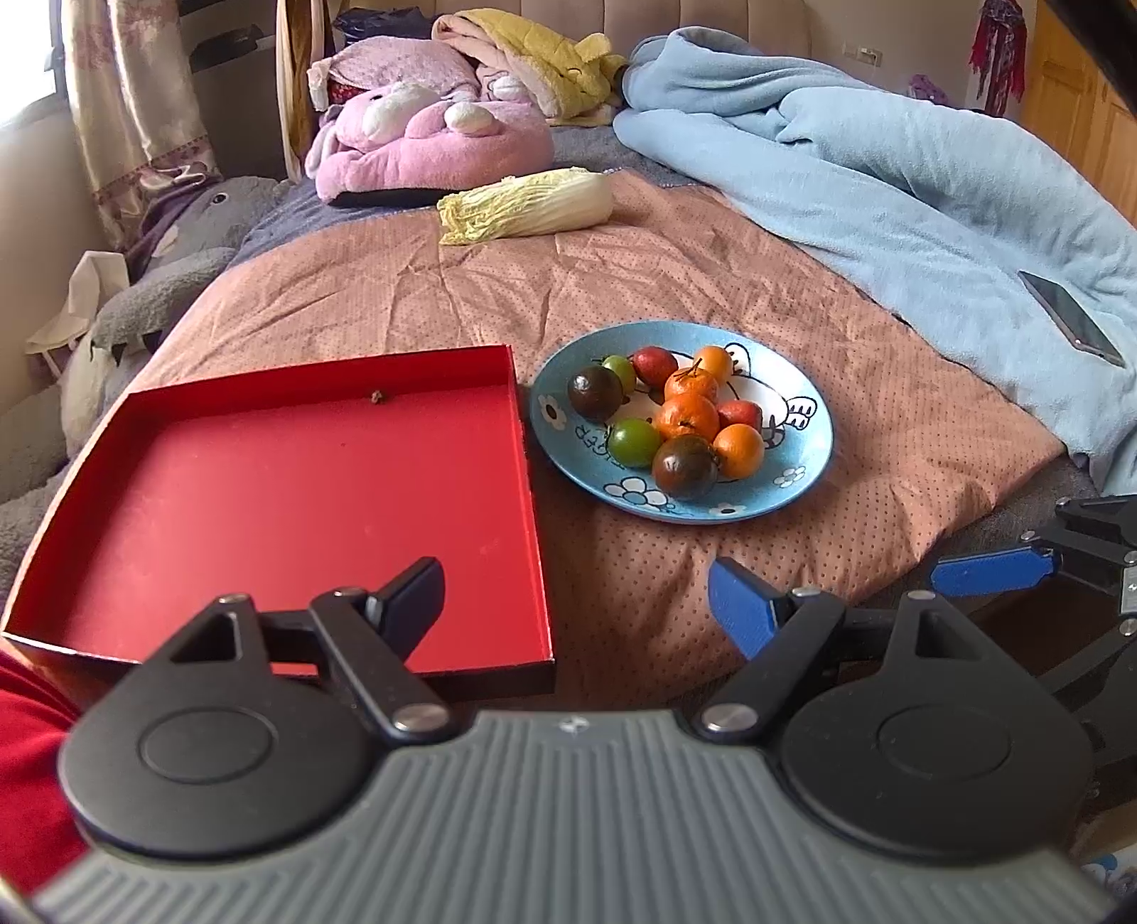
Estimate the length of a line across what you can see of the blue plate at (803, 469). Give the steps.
True span ≈ 20.1 cm
Edge pixels: (528, 392), (832, 453)
Span in the image = √((832 - 528)² + (453 - 392)²) = 310 px
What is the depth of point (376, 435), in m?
0.34
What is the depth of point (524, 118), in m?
0.67
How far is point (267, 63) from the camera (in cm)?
110.2
